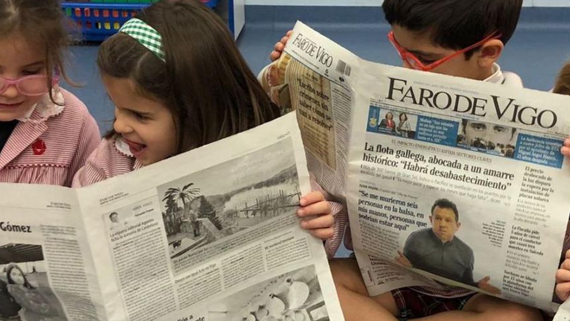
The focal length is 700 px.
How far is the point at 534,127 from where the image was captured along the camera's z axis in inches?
34.6

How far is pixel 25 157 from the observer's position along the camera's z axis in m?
1.09

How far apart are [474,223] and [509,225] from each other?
5 centimetres

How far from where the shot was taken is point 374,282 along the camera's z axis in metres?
1.13

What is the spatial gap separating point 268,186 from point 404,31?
0.38m

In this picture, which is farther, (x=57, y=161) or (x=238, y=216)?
(x=57, y=161)

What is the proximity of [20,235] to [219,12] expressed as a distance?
7.92 feet

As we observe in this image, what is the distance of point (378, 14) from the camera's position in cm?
311

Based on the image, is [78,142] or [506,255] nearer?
[506,255]

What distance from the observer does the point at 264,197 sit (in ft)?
2.96

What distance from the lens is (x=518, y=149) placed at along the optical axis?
2.94 ft

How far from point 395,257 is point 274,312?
208 mm

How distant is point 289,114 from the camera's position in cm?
89

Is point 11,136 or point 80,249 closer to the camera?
point 80,249

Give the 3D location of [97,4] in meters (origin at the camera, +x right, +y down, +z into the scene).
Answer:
(-0.76, -0.63, 2.81)

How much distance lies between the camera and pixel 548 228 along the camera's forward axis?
90cm

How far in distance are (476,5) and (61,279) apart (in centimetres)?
73

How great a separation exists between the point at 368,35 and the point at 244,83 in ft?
6.87

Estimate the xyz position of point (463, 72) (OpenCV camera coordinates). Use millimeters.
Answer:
(282, -139, 1128)

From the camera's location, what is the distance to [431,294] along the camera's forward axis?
114 centimetres

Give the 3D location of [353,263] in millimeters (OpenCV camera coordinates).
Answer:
(116, 174, 1193)
